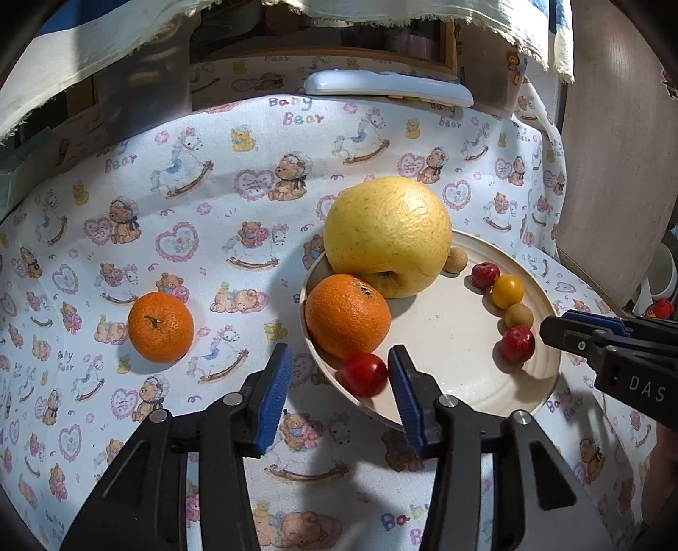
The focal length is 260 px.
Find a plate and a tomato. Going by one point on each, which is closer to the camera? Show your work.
Plate: pixel (450, 328), depth ≈ 17.3 cm
Tomato: pixel (363, 375), depth ≈ 11.7 cm
Depths: 11.7 < 17.3
Closer: tomato
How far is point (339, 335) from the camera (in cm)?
13.4
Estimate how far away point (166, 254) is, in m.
0.171
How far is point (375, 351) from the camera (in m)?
0.160
